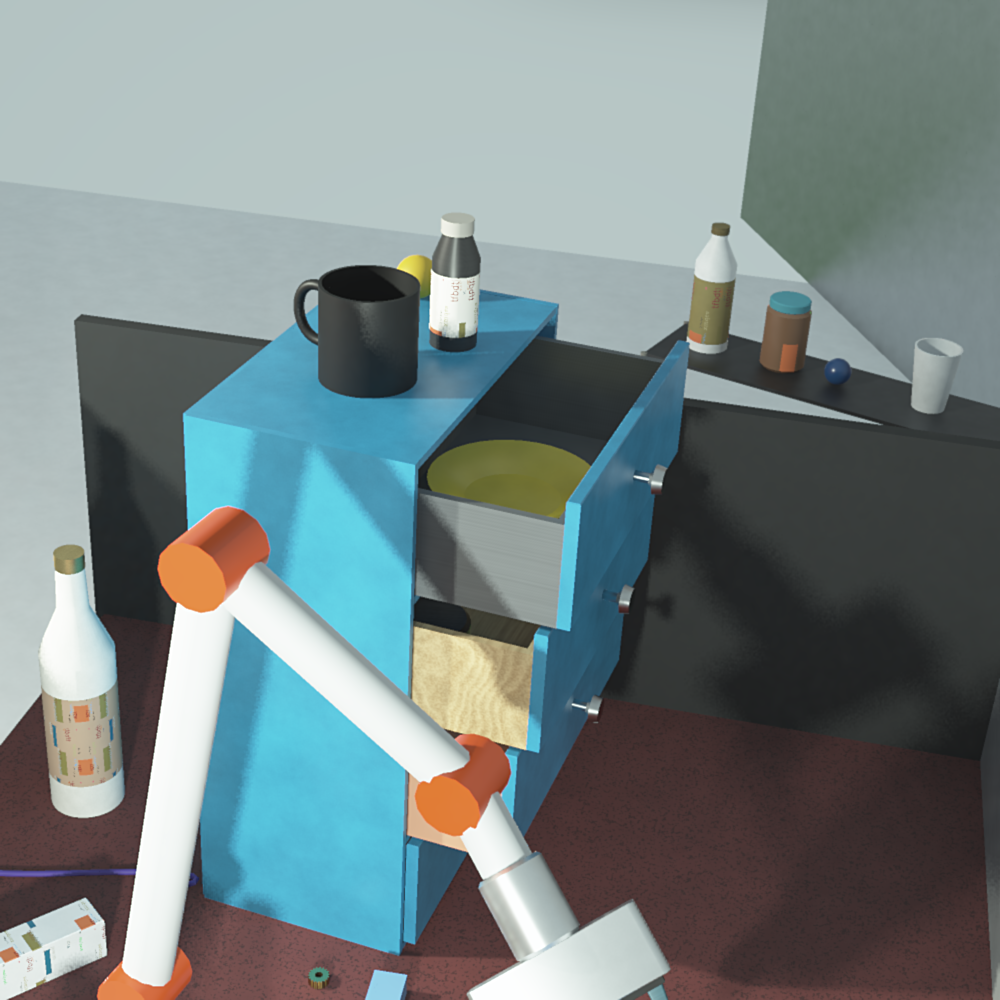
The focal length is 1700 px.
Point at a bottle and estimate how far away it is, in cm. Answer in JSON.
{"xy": [80, 698], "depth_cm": 171.5}
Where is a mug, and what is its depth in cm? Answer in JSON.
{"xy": [364, 331], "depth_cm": 145.2}
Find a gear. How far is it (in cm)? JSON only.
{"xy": [318, 978], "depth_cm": 159.1}
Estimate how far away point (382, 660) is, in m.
1.480
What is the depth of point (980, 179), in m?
4.624
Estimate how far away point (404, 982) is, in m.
1.573
